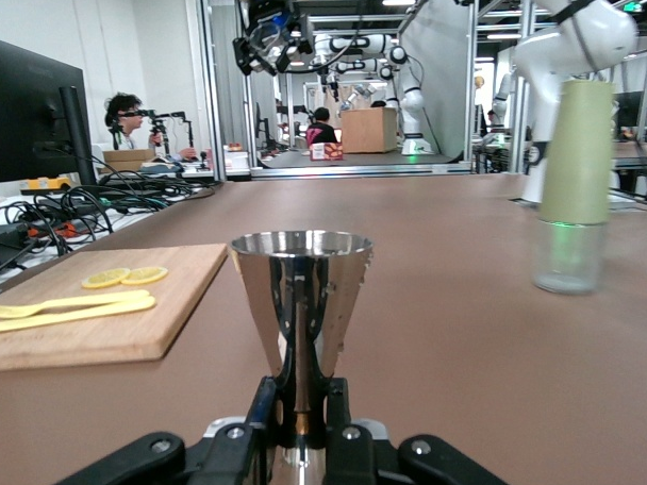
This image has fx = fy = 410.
- relative depth point (385, 188) wrt point (60, 317): 95.9 cm
- nearest pick (point (95, 379), point (188, 451)): point (188, 451)
- depth reading for point (385, 422): 27.8 cm
- point (512, 421) camera depth: 27.2 cm
- point (471, 27) camera depth: 209.3 cm
- Euclidean point (512, 421)–point (95, 379): 32.7 cm
